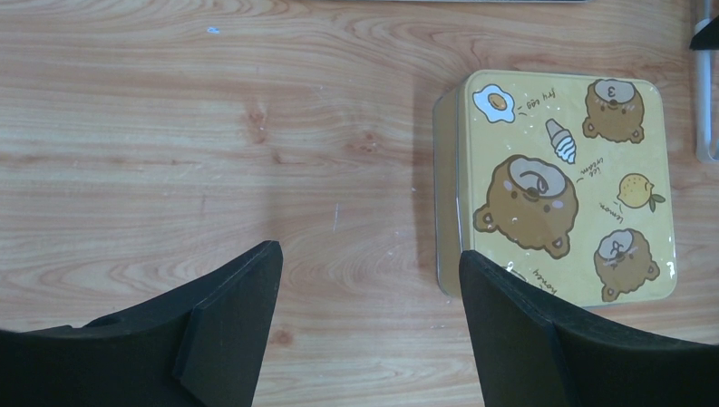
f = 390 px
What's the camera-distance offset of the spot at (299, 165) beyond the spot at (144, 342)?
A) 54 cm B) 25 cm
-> B
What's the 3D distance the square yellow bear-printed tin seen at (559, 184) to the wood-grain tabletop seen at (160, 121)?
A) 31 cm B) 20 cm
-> A
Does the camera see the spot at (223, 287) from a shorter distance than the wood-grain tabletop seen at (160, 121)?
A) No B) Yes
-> B
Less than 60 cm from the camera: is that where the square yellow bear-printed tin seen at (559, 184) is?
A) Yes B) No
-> A
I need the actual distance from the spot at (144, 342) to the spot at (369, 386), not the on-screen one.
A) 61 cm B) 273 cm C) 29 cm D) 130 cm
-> C
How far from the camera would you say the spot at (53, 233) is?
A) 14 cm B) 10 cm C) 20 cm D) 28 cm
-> D
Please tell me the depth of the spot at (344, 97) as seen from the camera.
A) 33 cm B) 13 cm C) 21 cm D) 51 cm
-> A
